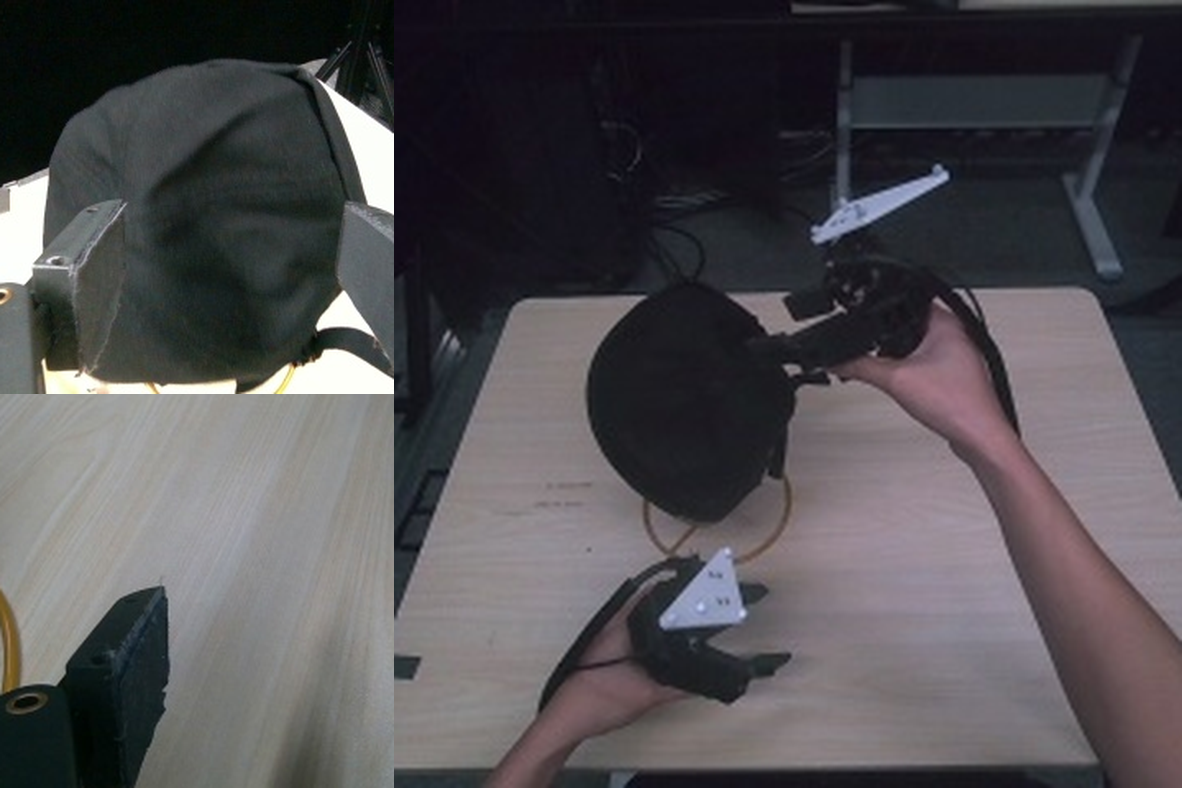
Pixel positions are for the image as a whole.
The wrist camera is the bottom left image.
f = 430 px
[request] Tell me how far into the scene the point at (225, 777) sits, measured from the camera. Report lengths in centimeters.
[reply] ~13.8 cm.
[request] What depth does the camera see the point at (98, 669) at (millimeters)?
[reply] ~71 mm.
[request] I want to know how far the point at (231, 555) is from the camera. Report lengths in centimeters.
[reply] ~18.1 cm.
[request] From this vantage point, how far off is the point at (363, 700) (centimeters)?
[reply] ~14.1 cm.
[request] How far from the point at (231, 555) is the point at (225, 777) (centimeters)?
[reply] ~8.6 cm.
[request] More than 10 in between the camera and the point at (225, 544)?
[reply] No.
